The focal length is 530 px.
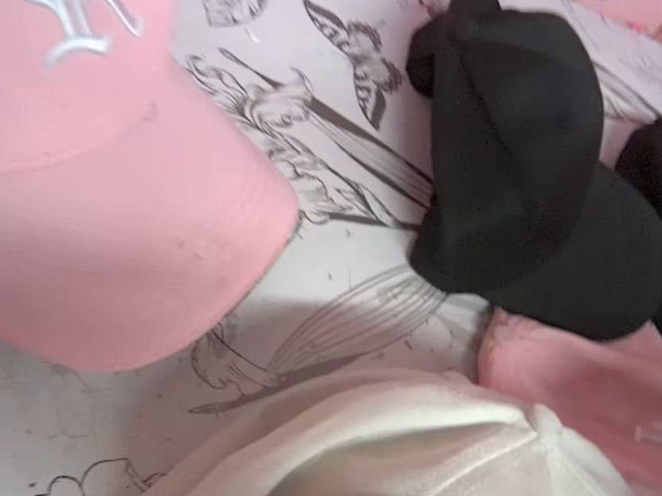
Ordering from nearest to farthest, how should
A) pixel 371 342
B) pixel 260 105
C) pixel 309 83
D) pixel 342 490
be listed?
pixel 342 490
pixel 371 342
pixel 260 105
pixel 309 83

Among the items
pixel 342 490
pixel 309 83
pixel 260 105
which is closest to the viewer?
pixel 342 490

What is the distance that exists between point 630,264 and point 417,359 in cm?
16.8

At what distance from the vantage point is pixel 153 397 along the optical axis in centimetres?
21.9

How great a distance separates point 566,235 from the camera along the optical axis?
29.8 cm

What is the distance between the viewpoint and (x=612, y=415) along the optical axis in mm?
325

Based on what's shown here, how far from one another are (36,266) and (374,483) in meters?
0.137

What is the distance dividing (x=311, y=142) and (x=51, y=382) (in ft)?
0.616

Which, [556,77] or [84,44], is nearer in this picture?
[84,44]

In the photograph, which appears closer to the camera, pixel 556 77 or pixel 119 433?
pixel 119 433

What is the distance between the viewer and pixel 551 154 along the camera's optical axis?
290 mm

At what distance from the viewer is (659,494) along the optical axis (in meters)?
0.290

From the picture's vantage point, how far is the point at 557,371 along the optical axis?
32.5cm

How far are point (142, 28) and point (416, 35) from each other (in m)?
0.243

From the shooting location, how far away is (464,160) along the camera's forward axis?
302 mm

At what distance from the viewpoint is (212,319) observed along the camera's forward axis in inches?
8.00

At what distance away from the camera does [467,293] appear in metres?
0.333

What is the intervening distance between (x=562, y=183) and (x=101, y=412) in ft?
0.806

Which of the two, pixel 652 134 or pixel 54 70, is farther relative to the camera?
pixel 652 134

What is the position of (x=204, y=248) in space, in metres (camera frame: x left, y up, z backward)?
(0.051, 0.000, -0.208)

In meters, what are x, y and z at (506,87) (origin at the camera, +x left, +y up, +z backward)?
(-0.092, 0.080, -0.300)

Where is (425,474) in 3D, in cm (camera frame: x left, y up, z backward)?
(-3.0, -6.9, -17.2)

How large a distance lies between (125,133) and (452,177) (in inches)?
6.83
